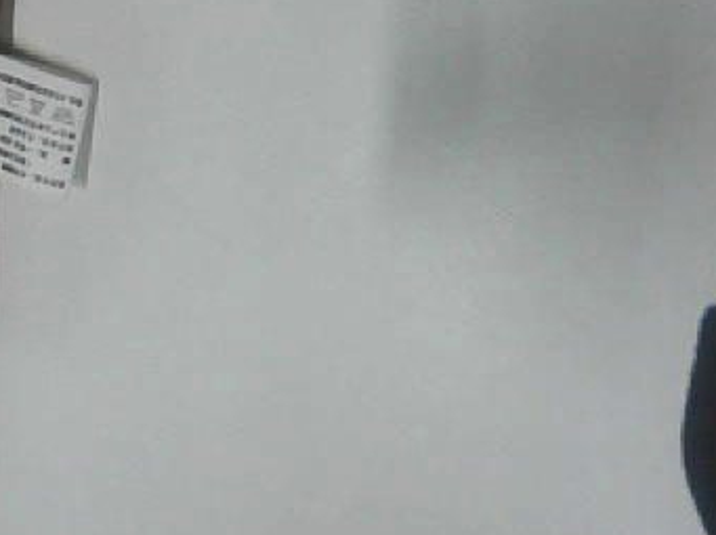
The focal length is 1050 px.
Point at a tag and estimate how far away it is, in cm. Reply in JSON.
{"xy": [30, 124], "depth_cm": 22.3}
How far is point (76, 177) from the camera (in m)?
0.221
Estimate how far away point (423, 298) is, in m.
0.194
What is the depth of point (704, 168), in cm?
16.5
